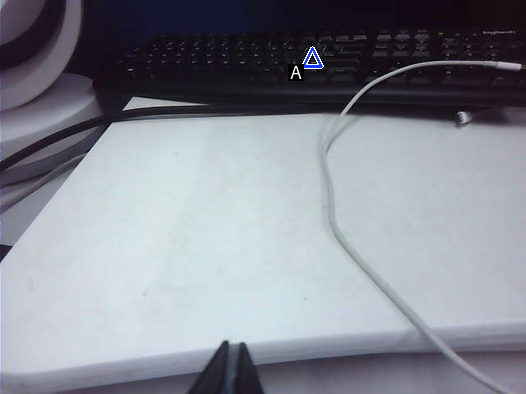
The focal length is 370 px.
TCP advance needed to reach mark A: 13.2 inches
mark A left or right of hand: right
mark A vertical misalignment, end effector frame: 0.8 inches up
